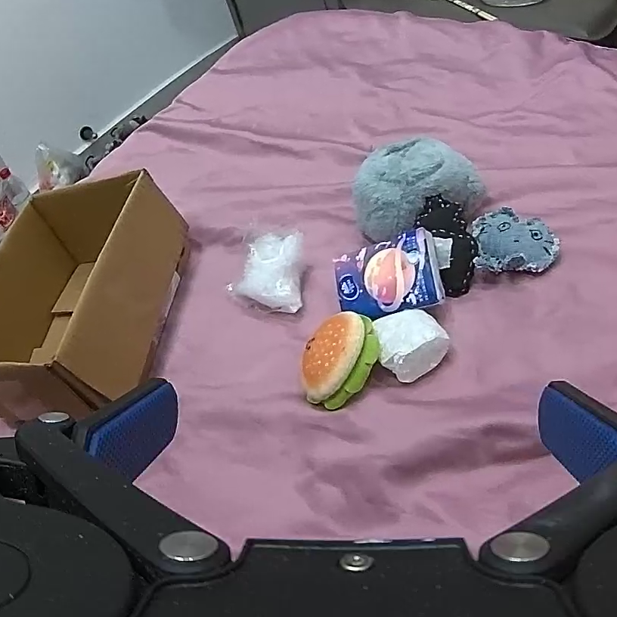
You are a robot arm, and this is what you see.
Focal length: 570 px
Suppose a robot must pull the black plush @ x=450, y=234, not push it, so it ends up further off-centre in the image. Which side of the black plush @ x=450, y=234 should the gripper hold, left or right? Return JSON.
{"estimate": "right"}
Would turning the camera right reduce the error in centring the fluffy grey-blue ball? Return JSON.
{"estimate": "yes"}
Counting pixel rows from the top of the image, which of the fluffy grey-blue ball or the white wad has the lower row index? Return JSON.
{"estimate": "the fluffy grey-blue ball"}
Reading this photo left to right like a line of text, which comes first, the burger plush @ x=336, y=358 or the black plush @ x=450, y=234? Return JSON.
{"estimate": "the burger plush"}
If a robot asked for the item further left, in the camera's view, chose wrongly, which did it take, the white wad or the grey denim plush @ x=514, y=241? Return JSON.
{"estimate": "the grey denim plush"}
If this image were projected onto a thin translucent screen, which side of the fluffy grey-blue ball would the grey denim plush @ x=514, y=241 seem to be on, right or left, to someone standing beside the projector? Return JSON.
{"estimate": "right"}
